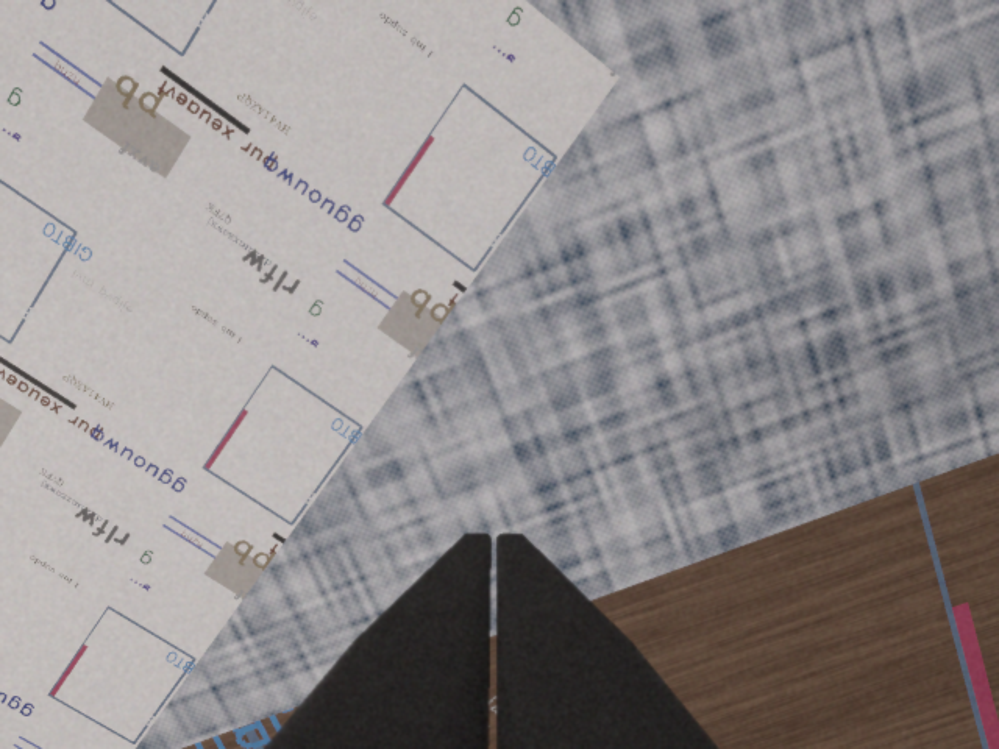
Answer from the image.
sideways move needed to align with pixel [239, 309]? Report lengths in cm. About 7 cm left, I think.
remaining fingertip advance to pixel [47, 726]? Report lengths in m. Roughly 0.04 m ahead of the tips.
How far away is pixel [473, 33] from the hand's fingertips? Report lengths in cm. Around 13 cm to pixel [473, 33].
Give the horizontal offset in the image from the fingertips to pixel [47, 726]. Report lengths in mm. Roughly 137 mm left for pixel [47, 726].
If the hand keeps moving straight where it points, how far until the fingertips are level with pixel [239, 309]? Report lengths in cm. Approximately 4 cm.
